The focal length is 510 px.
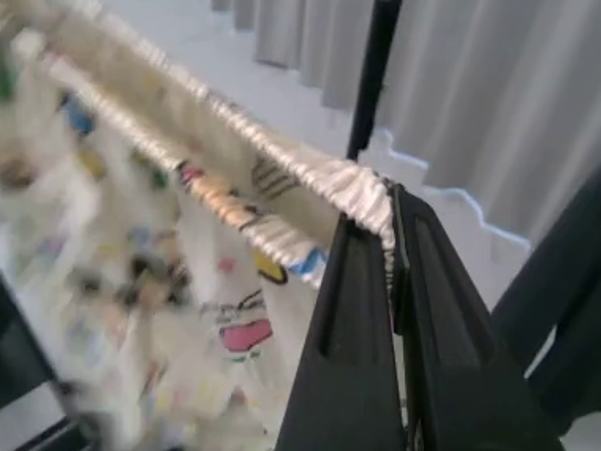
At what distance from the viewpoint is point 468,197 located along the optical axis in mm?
1597

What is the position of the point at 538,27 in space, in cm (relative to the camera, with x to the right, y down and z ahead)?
(58.3, -48.6, 120.2)

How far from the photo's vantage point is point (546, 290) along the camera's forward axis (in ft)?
1.841

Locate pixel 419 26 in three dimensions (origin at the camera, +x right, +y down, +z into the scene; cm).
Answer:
(35.6, -59.6, 149.5)

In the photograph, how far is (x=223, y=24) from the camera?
2.297 m

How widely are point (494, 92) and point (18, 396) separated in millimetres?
1301

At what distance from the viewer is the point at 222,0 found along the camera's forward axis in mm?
2312

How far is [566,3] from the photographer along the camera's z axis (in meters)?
1.117

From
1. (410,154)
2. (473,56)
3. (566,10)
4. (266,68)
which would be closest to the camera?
(566,10)

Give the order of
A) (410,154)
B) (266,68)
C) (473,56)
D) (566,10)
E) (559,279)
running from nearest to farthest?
(559,279) → (566,10) → (473,56) → (410,154) → (266,68)

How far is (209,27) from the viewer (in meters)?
2.259

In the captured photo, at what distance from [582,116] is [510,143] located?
232 millimetres

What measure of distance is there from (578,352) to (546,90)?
83.6 centimetres

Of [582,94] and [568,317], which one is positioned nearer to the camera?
[568,317]

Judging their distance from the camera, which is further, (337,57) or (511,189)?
(337,57)

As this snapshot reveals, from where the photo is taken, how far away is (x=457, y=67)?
1403mm

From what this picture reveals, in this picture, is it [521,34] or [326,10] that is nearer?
[521,34]

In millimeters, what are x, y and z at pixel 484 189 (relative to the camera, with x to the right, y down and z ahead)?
(563, -112, 1524)

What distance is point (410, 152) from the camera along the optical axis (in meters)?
1.719

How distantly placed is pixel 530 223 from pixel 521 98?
36.2 cm

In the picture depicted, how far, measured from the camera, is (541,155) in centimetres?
132.0

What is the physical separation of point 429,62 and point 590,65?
491 mm

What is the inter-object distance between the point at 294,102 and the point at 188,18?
0.753m
